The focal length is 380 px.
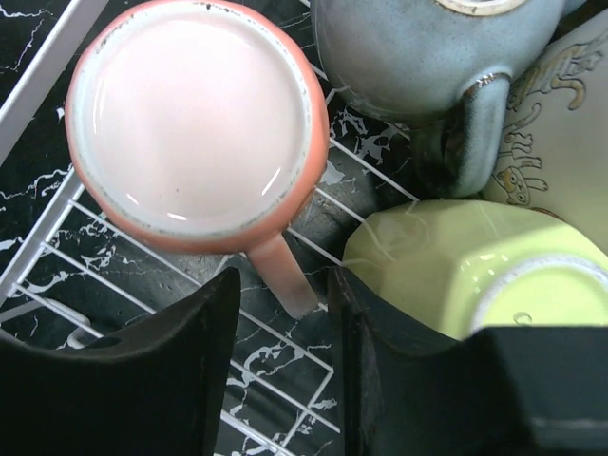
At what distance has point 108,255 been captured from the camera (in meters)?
0.241

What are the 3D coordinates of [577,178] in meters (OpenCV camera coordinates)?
(0.086, -0.017, 0.116)

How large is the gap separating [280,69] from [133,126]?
0.047m

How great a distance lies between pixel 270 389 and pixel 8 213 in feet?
0.673

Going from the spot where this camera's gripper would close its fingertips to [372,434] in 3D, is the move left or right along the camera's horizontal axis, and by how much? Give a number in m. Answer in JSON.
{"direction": "right", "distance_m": 0.023}

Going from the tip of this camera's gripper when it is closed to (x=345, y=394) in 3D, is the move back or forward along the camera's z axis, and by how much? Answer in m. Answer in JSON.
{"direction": "back", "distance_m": 0.031}

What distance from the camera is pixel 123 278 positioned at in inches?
9.56

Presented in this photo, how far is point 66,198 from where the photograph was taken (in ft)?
0.626

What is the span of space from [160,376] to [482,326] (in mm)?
79

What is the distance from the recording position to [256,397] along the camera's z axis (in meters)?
0.251

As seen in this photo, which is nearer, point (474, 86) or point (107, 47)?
point (107, 47)

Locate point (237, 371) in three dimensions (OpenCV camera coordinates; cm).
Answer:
(-4.5, 9.4, 25.0)

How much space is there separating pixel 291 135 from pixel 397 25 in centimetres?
5.4

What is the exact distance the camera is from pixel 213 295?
0.367 feet

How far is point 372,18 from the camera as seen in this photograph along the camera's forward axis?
0.125 meters

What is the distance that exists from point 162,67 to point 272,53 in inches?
1.29

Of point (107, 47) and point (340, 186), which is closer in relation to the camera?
point (107, 47)

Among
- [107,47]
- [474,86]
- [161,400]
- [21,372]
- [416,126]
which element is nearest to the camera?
[21,372]

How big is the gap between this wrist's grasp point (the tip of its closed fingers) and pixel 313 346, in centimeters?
12.0

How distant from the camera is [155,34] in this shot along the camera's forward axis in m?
0.109

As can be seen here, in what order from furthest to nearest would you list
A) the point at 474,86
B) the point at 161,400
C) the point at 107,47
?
1. the point at 474,86
2. the point at 107,47
3. the point at 161,400

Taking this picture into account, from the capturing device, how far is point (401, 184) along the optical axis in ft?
0.822

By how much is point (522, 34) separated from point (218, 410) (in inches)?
6.33

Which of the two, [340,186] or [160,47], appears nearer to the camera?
[160,47]

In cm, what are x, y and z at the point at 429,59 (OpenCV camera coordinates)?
(4.3, -5.9, 12.6)

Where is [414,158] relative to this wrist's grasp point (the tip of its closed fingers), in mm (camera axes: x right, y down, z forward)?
(66, -55, 46)

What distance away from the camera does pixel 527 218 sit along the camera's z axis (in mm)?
105
